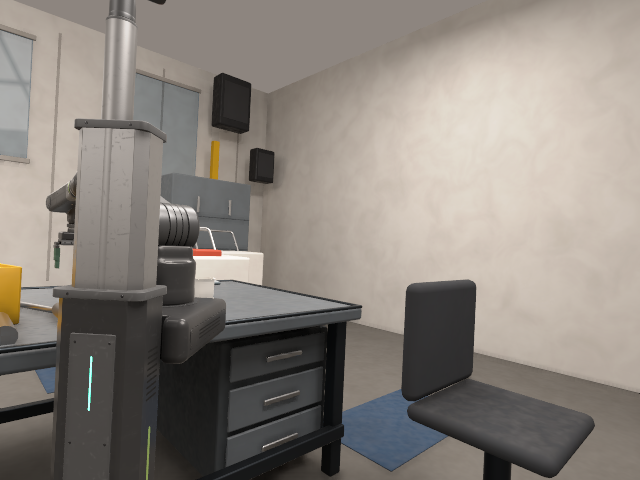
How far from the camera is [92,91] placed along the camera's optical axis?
16.884 feet

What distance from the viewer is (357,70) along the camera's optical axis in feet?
17.99

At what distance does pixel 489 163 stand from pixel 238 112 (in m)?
3.90

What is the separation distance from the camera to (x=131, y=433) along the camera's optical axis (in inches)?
26.34

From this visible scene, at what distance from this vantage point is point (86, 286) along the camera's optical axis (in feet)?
2.22

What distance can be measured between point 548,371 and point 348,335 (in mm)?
2066

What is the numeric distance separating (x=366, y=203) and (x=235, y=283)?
3063 mm

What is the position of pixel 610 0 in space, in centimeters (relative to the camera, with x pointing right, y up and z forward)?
(253.2, 208.7, 334.8)

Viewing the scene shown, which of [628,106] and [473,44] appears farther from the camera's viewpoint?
[473,44]

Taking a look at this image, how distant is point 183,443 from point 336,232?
4154mm

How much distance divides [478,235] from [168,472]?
3.53 m

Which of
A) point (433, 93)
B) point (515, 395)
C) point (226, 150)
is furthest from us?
point (226, 150)

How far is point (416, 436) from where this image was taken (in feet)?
7.28

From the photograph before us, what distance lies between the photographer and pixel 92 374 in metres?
0.66

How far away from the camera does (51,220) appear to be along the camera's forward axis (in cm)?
487.1

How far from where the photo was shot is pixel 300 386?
70.49 inches

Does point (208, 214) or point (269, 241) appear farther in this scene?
point (269, 241)

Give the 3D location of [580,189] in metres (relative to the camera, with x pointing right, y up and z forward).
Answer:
(2.343, 0.454, 3.456)

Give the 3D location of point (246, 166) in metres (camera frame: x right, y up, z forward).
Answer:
(-1.303, 1.303, 6.814)

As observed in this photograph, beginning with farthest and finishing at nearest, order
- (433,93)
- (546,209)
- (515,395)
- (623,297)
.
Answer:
(433,93)
(546,209)
(623,297)
(515,395)

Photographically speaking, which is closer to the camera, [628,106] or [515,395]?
[515,395]

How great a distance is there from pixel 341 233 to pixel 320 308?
152.46 inches

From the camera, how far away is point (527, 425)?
1245 millimetres
